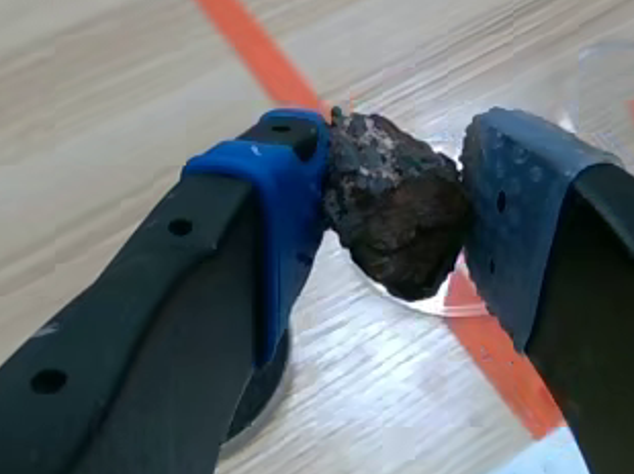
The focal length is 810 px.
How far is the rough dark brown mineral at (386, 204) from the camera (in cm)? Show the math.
Physical size ≈ 2.7 cm
Opposite edges: (327, 167), (459, 250)
Apparent size = √((459 - 327)² + (250 - 167)²) = 156 px
Depth = focal length × physical size / apparent size = 810 × 2.7 / 156 = 14.0 cm
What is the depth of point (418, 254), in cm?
13.5
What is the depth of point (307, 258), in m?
0.14
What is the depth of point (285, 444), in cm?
29.6
